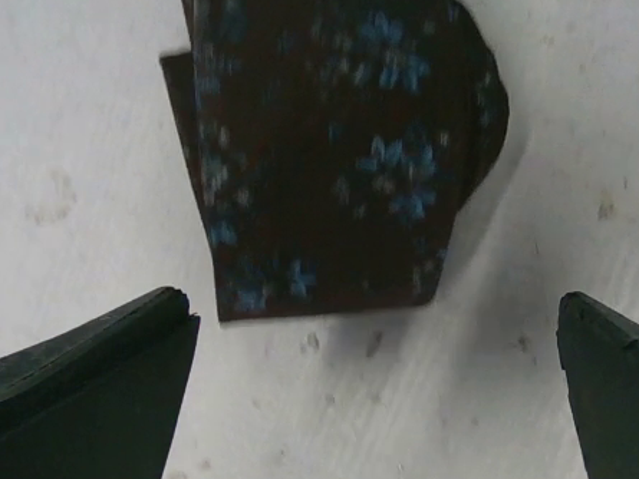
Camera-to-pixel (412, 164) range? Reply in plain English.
Roughly 15.6 centimeters.
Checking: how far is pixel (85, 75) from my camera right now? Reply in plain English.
The camera is 26.6 centimeters from pixel (85, 75).
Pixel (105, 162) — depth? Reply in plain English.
Approximately 26.3 centimeters.
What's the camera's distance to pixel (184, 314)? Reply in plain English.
Around 14.8 centimeters.
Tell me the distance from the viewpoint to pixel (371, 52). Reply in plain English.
Somewhere near 14.8 centimeters.
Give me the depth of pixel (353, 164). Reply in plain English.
It's roughly 15.3 centimeters from the lens.
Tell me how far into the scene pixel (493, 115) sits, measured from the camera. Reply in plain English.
Its depth is about 17.3 centimeters.
